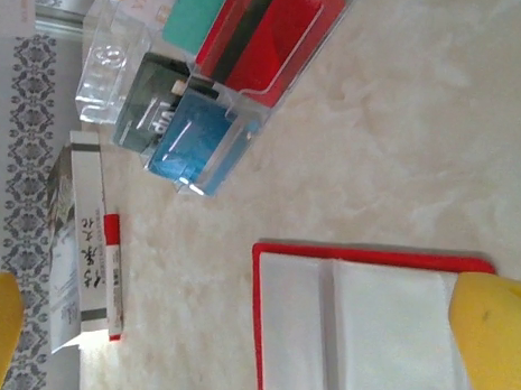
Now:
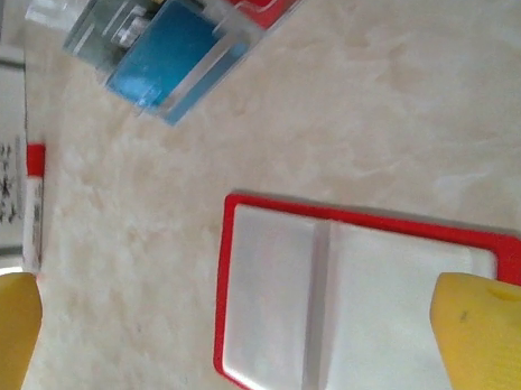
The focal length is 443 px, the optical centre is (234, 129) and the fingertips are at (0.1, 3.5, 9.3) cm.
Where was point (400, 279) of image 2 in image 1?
[391, 308]
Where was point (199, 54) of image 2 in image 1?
[219, 134]
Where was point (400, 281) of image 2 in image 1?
[392, 310]
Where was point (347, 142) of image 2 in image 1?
[340, 187]
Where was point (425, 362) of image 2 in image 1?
[419, 387]
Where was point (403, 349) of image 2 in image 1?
[400, 376]
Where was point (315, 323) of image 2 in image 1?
[331, 358]
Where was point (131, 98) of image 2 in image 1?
[171, 176]
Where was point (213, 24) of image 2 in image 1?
[224, 109]
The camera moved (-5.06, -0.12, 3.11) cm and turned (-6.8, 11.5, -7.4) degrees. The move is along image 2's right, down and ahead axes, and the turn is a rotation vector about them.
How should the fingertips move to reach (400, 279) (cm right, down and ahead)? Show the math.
Same point in image 1: (391, 308)
Lens distortion: small
With the camera's turn undone = (391, 308) rotated by (6.8, -11.5, 7.4) degrees = (274, 255)
Parallax in x = 274 - 400 = -126 px
Pixels from centre = 274 - 234 = 40 px
Depth = (focal length × move right - pixels from centre × move ahead) / parallax = (443 × (-5.06) - 40 × 3.11) / (-126) = (-2241.58 - 124.4) / (-126) = -2365.98 / (-126) = 18.8 cm
Right of the camera = (x - centre x) × depth / focal length = (400 - 234) × 18.8 / 443 = 7.0 cm
Down from the camera = (y - centre y) × depth / focal length = (279 - 129) × 18.8 / 443 = 6.4 cm
From the fingertips = (right, down, depth) - fingertips = (7.0, 6.4, 18.8) - (0.1, 3.5, 9.3) = (6.9, 2.9, 9.5) cm
Between the fingers? no
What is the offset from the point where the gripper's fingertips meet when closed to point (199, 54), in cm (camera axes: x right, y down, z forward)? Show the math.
Same point in image 1: (219, 134)
Lens distortion: small
With the camera's turn undone = (219, 134) rotated by (6.8, -11.5, 7.4) degrees = (131, 73)
Parallax in x = 131 - 199 = -68 px
Pixels from centre = 131 - 234 = -103 px
Depth = (focal length × move right - pixels from centre × move ahead) / parallax = (443 × (-5.06) - (-103) × 3.11) / (-68) = (-2241.58 - (-320.33)) / (-68) = -1921.25 / (-68) = 28.3 cm
Right of the camera = (x - centre x) × depth / focal length = (199 - 234) × 28.3 / 443 = -2.2 cm
Down from the camera = (y - centre y) × depth / focal length = (54 - 129) × 28.3 / 443 = -4.8 cm
From the fingertips = (right, down, depth) - fingertips = (-2.2, -4.8, 28.3) - (0.1, 3.5, 9.3) = (-2.3, -8.3, 19.0) cm
Between the fingers? no
